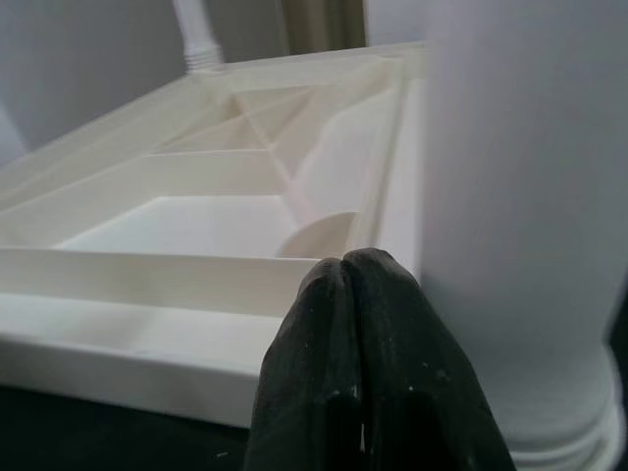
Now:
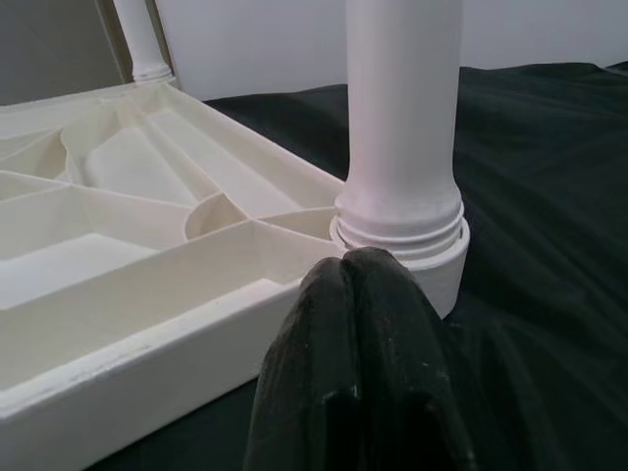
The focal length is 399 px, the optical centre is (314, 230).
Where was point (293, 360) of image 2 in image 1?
on the gripper
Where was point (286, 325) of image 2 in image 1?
on the gripper
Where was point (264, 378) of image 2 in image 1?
on the gripper
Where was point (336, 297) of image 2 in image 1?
on the gripper
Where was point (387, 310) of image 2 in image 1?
on the gripper
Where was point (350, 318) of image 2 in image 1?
on the gripper
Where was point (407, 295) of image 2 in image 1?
on the gripper
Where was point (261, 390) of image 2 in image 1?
on the gripper
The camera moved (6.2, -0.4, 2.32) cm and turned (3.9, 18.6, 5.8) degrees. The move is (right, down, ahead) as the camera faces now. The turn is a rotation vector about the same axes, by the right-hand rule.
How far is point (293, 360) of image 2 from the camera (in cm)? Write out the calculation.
Same point in image 1: it moves with the camera, so can't triangulate
Depth ≈ 6.3 cm
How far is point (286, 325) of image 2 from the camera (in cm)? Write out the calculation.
Same point in image 1: it moves with the camera, so can't triangulate
Depth ≈ 7.6 cm
